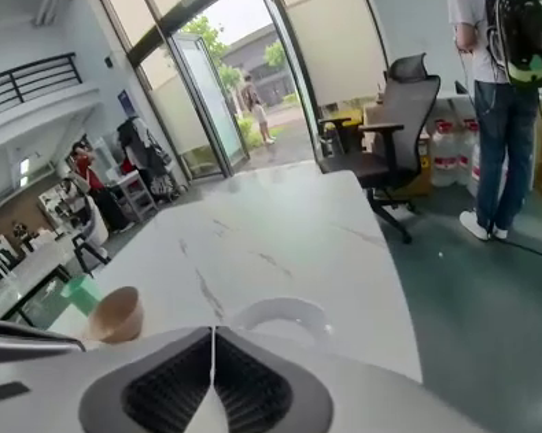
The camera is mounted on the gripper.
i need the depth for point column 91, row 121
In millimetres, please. Approximately 3233 mm.
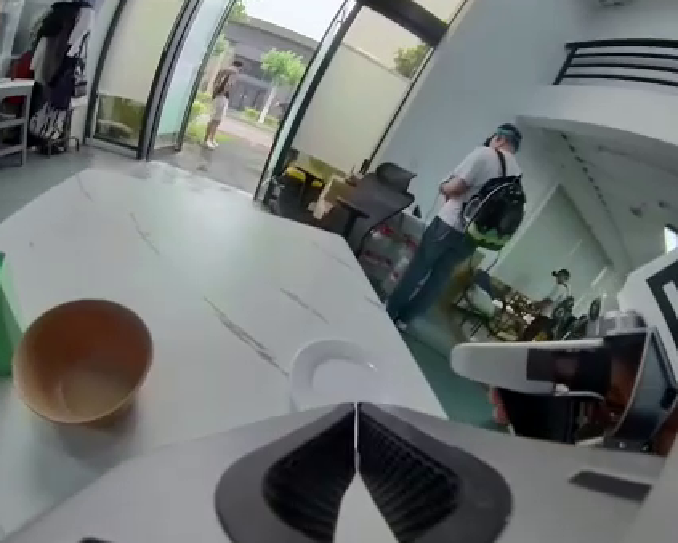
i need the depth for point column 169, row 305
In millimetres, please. Approximately 265 mm.
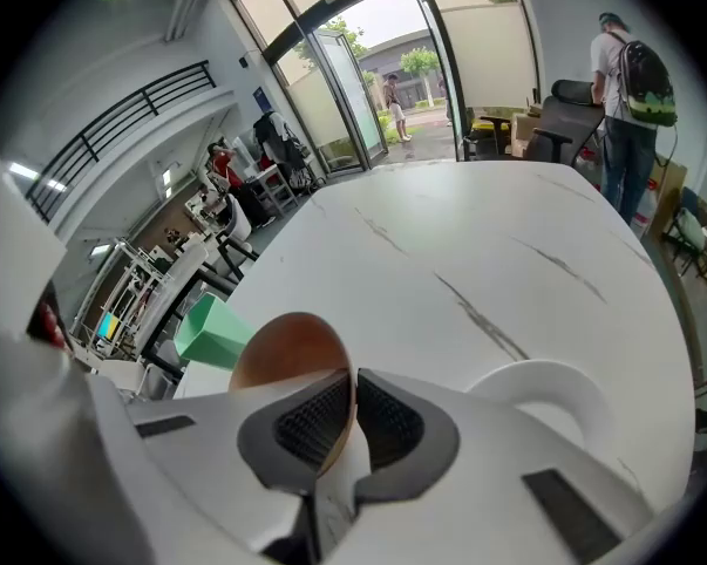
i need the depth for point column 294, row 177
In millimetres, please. Approximately 2872 mm.
